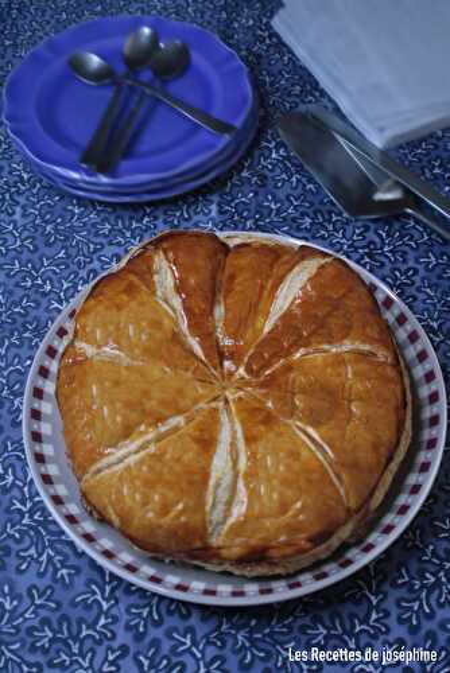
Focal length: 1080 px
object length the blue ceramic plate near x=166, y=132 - 8.4 inches
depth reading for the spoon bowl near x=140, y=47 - 37.7 inches
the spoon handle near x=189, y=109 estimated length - 3.9 inches
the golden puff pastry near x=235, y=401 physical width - 9.0 inches
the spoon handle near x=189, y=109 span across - 0.4 inches
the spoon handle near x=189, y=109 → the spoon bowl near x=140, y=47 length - 3.7 inches
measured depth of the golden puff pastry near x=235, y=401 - 27.4 inches
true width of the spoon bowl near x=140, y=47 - 1.0 inches
